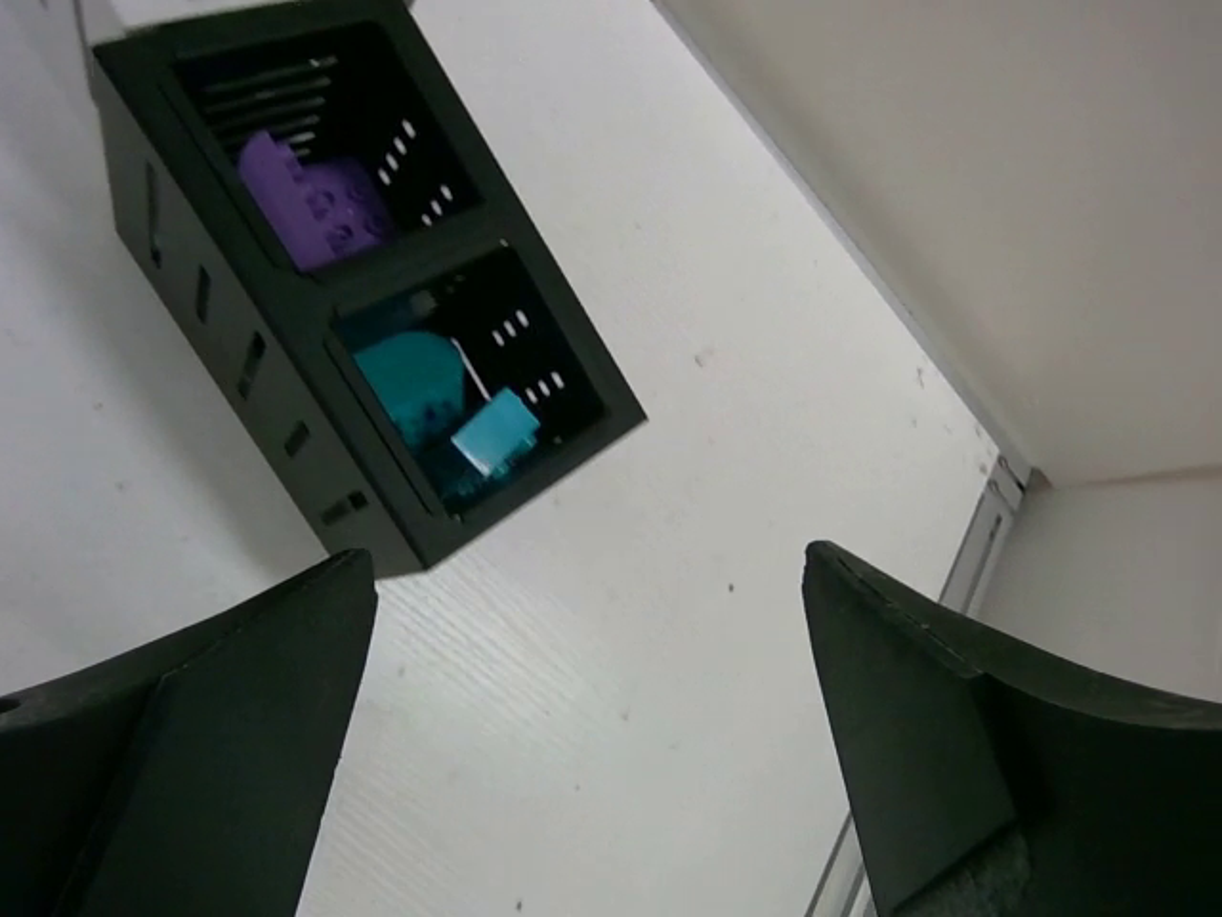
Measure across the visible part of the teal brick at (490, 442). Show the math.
Physical size ≈ 3.0 cm
Edges: (469, 463), (526, 409)
Size in pixels = √((526 - 469)² + (463 - 409)²) = 79 px
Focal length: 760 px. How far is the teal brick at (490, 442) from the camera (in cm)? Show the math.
Depth = focal length · physical size / size in pixels = 760 · 3.0 / 79 = 28.9 cm
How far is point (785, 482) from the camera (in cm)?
50.9
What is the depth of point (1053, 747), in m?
0.064
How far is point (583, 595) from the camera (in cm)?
41.6
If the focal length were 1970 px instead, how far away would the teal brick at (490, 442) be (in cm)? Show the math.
Depth = focal length · physical size / size in pixels = 1970 · 3.0 / 79 = 74.8 cm
